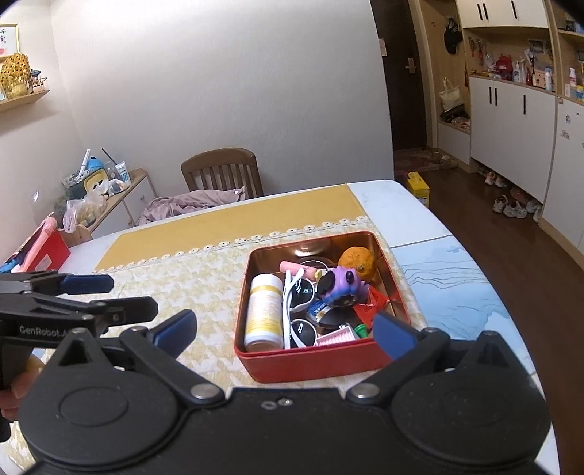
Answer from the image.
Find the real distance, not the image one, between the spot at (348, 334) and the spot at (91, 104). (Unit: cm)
157.5cm
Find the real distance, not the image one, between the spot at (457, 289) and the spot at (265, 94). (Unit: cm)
115.1cm
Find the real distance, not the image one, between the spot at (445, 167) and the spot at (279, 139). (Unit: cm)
197.8cm
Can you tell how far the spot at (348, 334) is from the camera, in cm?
29.7cm
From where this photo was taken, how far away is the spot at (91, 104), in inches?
39.8in
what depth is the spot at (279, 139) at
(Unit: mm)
1242mm
